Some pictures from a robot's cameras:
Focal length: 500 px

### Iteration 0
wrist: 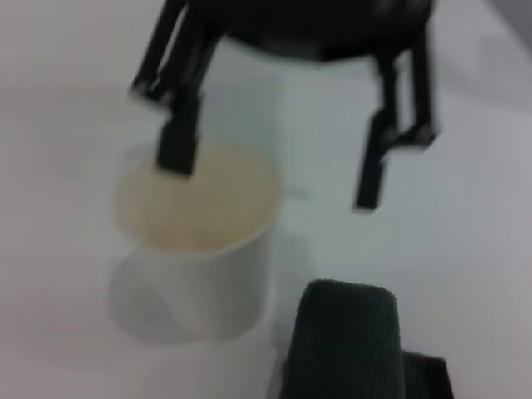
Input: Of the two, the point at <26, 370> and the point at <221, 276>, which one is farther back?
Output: the point at <26, 370>
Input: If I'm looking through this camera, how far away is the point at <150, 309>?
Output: around 10.1 inches
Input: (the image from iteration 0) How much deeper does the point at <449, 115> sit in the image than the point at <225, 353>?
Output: around 4.8 inches

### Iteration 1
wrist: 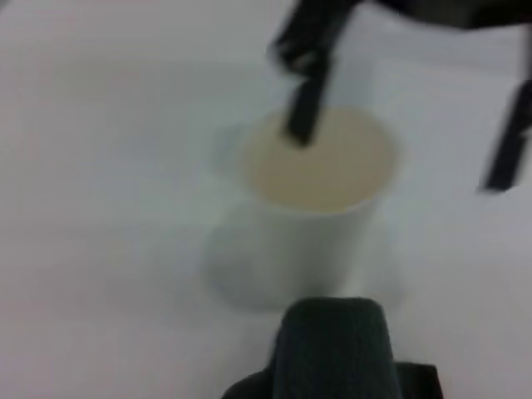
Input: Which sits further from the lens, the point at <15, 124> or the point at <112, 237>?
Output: the point at <15, 124>
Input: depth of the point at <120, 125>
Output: around 14.4 inches

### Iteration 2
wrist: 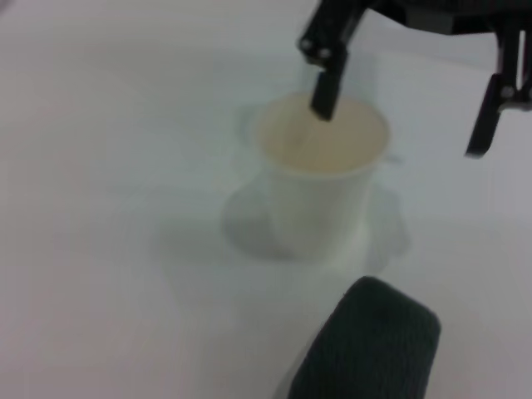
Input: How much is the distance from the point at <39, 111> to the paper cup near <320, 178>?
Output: around 10.7 inches
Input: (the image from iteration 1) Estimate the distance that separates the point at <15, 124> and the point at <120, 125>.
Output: around 3.1 inches
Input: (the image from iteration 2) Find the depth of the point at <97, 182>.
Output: around 13.6 inches

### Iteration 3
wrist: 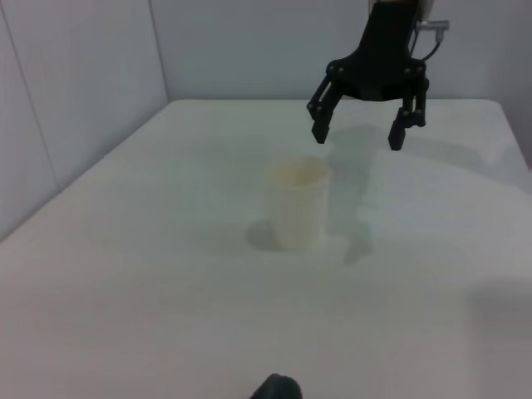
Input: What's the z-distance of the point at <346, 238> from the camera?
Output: around 21.2 inches
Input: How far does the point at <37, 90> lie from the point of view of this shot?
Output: around 25.2 inches
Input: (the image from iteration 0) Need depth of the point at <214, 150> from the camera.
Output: around 8.5 inches
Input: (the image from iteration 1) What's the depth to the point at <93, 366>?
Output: around 9.3 inches
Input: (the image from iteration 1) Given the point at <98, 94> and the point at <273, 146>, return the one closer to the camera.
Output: the point at <273, 146>
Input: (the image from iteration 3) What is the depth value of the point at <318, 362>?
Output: around 15.5 inches
